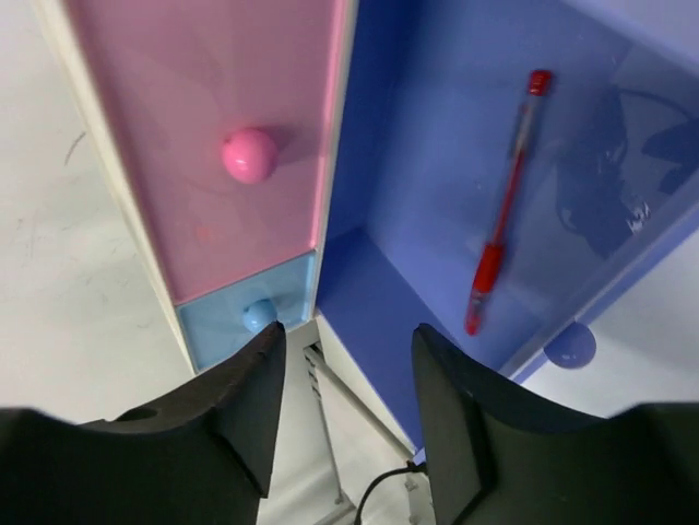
Measured from the fingertips, the red pen located at (540,81) is 127 millimeters away.
